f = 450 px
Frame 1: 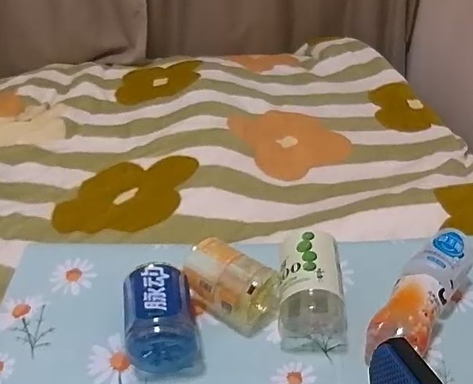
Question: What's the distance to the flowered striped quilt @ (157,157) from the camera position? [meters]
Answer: 0.98

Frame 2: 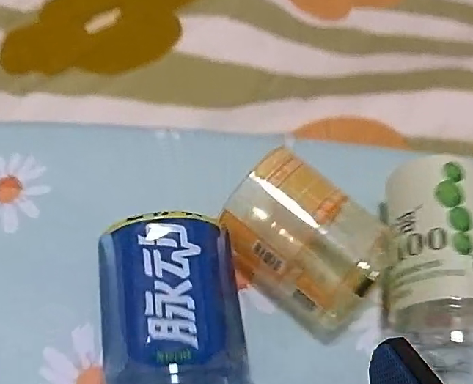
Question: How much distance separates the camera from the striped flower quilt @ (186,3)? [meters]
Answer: 0.59

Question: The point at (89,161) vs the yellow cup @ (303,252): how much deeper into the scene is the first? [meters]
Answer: 0.07

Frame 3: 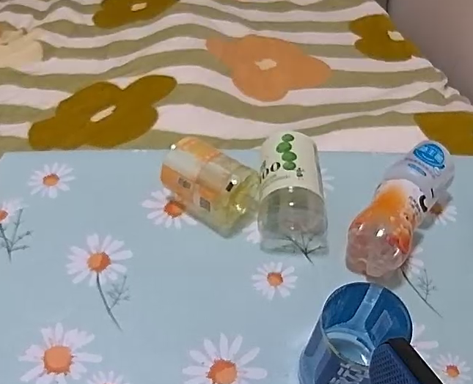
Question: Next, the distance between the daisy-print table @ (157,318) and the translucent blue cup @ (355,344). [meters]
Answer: 0.17

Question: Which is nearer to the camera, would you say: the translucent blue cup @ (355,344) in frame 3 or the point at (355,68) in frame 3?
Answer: translucent blue cup @ (355,344) in frame 3

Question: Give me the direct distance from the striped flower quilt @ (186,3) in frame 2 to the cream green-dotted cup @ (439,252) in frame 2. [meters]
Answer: 0.51

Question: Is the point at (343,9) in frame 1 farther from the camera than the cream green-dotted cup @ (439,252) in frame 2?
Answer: Yes

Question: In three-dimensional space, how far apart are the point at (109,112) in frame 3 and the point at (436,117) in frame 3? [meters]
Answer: 0.62

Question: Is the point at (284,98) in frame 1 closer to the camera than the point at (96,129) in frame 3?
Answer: No

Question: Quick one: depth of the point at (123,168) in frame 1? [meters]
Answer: 0.98

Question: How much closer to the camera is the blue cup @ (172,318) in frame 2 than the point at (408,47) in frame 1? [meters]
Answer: 1.39

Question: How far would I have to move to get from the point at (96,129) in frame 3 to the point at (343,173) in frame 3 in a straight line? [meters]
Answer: 0.51

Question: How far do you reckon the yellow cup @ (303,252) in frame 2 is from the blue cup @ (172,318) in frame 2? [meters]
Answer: 0.07

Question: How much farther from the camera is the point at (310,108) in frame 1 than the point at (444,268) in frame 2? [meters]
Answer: 1.00

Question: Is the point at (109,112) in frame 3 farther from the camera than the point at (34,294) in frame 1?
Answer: Yes

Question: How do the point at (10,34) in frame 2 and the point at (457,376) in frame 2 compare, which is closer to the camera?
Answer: point at (457,376) in frame 2

